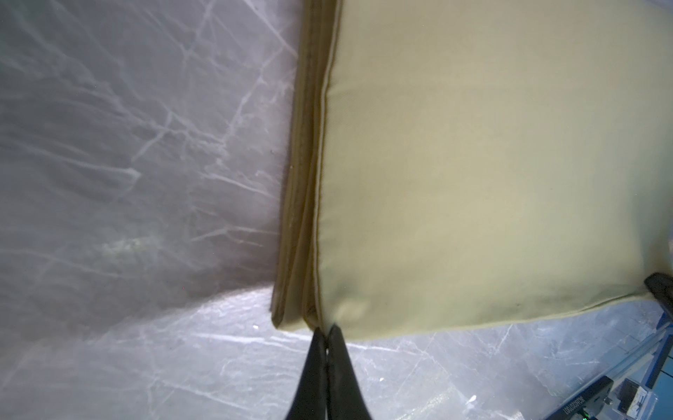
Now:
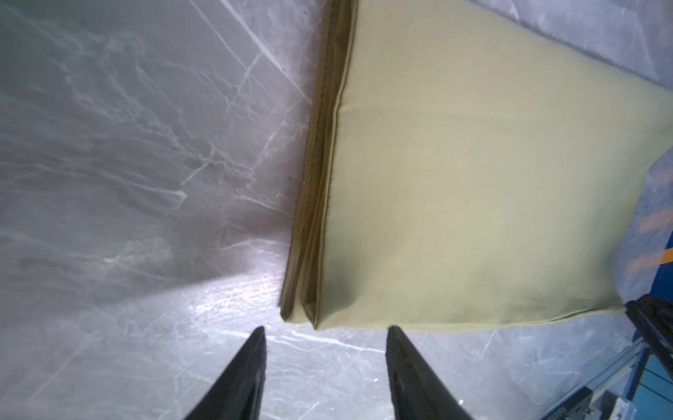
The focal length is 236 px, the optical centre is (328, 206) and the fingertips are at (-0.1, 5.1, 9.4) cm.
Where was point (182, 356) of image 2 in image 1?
[154, 363]
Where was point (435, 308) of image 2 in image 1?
[456, 310]
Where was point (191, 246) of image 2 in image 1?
[152, 236]
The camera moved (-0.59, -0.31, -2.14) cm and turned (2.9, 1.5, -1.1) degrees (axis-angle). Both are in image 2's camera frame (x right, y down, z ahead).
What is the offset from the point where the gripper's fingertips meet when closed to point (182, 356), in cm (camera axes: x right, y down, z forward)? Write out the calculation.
Same point in image 1: (154, 363)
Lens distortion: small
Without the rotation = (154, 363) rotated by (-2.9, -1.5, 1.1) degrees = (134, 381)
Parallax in x = 134 − 182 = -48 px
Pixels from centre = 134 − 328 = -194 px
Depth = (focal length × move right − pixels from centre × move ahead) ÷ parallax = (236 × (-0.59) − (-194) × (-2.14)) ÷ (-48) = (-139.24 − 415.16) ÷ (-48) = -554.4 ÷ (-48) = 11.5 cm
Right of the camera ≈ -7.1 cm
Down from the camera ≈ 6.9 cm
From the fingertips = (right, down, depth) − fingertips = (-7.1, 6.9, 11.5) − (-0.1, 5.1, 9.4) = (-7.0, 1.8, 2.1) cm
Between the fingers? no
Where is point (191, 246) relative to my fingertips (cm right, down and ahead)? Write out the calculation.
Same point in image 1: (152, 236)
Lens distortion: small
Without the rotation = (152, 236) rotated by (-2.9, -1.5, 1.1) degrees = (140, 245)
Parallax in x = 140 − 191 = -51 px
Pixels from centre = 140 − 328 = -188 px
Depth = (focal length × move right − pixels from centre × move ahead) ÷ parallax = (236 × (-0.59) − (-188) × (-2.14)) ÷ (-51) = (-139.24 − 402.32) ÷ (-51) = -541.56 ÷ (-51) = 10.6 cm
Right of the camera = (x − centre x) × depth ÷ focal length = (191 − 328) × 10.6 ÷ 236 = -6.2 cm
Down from the camera = (y − centre y) × depth ÷ focal length = (246 − 206) × 10.6 ÷ 236 = 1.8 cm
From the fingertips = (right, down, depth) − fingertips = (-6.2, 1.8, 10.6) − (-0.1, 5.1, 9.4) = (-6.1, -3.3, 1.2) cm
Between the fingers? no
